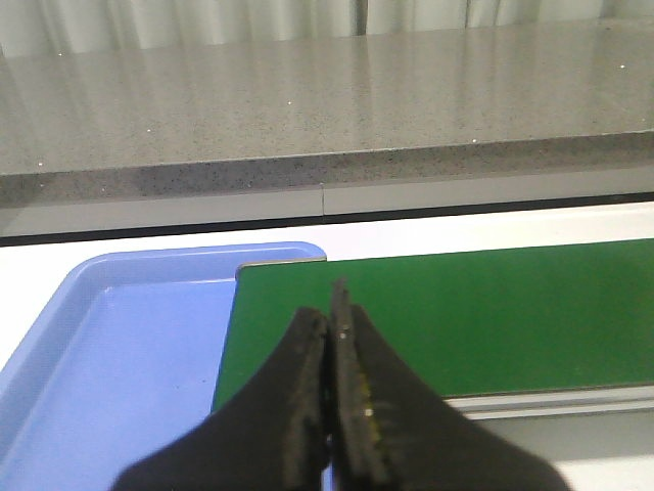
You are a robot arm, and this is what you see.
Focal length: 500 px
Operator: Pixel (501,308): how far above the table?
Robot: 70mm.
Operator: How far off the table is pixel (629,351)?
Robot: 71mm.
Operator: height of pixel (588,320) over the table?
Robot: 71mm.
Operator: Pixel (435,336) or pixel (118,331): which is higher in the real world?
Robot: Pixel (435,336).
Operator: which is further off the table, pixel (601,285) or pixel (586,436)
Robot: Pixel (601,285).
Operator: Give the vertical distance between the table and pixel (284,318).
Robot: 67mm.
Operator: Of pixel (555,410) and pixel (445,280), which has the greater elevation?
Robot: Pixel (445,280).
